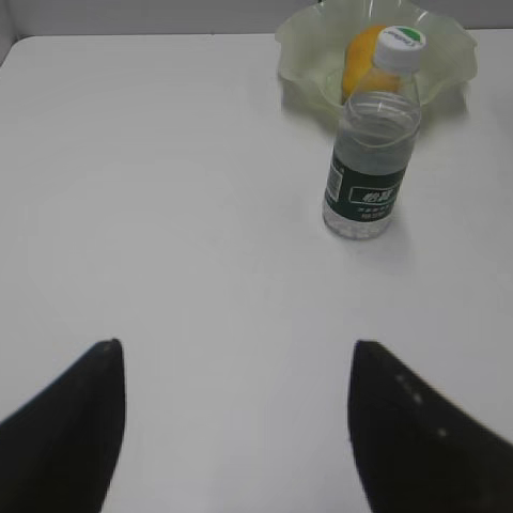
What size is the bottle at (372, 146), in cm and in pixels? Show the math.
True size ≈ 16.9 cm
Endpoints: (347, 237), (406, 26)
Size in pixels = √((406 − 347)² + (237 − 26)²) = 219 px
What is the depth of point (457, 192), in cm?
48.3
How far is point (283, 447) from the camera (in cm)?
33.4
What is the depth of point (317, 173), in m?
0.505
